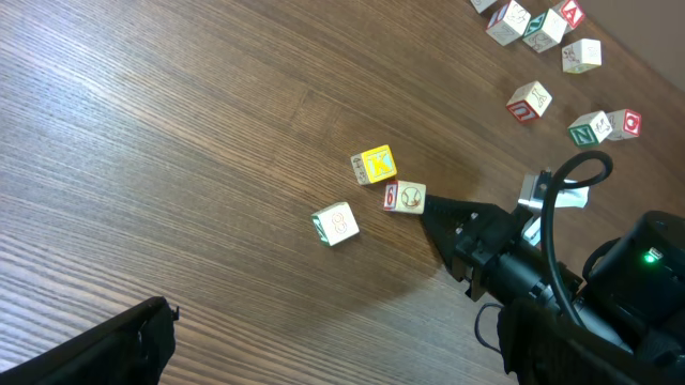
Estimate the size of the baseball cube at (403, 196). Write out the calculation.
True size ≈ 3.7 cm
Edges: (386, 194), (424, 199)
Size in the image = √((424 − 386)² + (199 − 194)²) = 38 px
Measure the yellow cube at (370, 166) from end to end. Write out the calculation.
True size ≈ 3.8 cm
Edges: (354, 172), (392, 159)
Size in the image = √((392 − 354)² + (172 − 159)²) = 40 px
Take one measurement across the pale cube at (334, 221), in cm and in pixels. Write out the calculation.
True size ≈ 3.1 cm
Edges: (328, 208), (342, 240)
Size in the image = √((342 − 328)² + (240 − 208)²) = 35 px
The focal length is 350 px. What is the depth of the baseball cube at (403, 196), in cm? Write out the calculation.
Distance = focal length × true size / size in the image = 350 × 3.7 / 38 = 34.1 cm
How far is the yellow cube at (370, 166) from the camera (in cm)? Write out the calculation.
Distance = focal length × true size / size in the image = 350 × 3.8 / 40 = 33.2 cm
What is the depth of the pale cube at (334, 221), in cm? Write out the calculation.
Distance = focal length × true size / size in the image = 350 × 3.1 / 35 = 31.0 cm
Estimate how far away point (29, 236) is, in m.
0.26
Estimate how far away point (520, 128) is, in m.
0.41
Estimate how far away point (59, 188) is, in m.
0.27
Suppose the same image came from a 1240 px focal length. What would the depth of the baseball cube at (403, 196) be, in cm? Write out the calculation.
Distance = focal length × true size / size in the image = 1240 × 3.7 / 38 = 120.7 cm
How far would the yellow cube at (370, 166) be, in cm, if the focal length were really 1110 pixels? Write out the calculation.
Distance = focal length × true size / size in the image = 1110 × 3.8 / 40 = 105.5 cm
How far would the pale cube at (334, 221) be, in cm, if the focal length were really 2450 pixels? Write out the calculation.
Distance = focal length × true size / size in the image = 2450 × 3.1 / 35 = 217.0 cm
